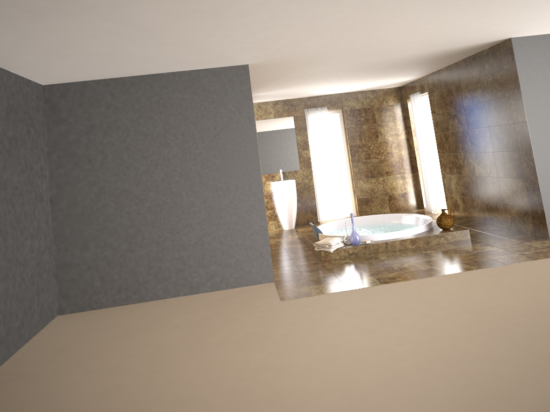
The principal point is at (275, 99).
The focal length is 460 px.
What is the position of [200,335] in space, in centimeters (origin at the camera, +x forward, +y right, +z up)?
(383, -62, -195)

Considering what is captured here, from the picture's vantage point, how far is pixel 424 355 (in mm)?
2990

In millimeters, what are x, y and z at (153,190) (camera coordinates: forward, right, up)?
(5195, -1356, -1018)

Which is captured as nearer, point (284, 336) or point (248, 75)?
point (284, 336)

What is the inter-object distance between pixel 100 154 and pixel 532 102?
5224 mm

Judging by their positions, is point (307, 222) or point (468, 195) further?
point (307, 222)

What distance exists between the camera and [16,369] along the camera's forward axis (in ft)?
11.8

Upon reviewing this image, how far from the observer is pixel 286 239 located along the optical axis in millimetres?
7738

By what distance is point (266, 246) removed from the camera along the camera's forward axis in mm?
5230

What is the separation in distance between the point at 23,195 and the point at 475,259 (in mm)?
4711

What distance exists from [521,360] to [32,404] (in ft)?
10.1

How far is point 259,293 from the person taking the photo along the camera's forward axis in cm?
482

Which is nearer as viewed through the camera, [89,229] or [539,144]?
[89,229]

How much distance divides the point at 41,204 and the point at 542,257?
5.25 m

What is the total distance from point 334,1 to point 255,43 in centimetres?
119

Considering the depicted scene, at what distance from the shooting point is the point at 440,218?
627cm

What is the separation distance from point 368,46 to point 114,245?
3.61 m

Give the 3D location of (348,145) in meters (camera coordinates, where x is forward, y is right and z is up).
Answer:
(9.38, 1.49, -0.94)

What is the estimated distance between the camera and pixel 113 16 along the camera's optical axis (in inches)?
130

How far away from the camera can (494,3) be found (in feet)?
13.7

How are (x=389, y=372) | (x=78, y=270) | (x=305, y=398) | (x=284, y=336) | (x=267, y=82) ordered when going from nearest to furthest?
(x=305, y=398) → (x=389, y=372) → (x=284, y=336) → (x=78, y=270) → (x=267, y=82)

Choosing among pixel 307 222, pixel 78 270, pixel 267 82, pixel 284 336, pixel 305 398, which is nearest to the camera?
pixel 305 398

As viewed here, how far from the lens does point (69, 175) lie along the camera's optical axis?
5.13 meters
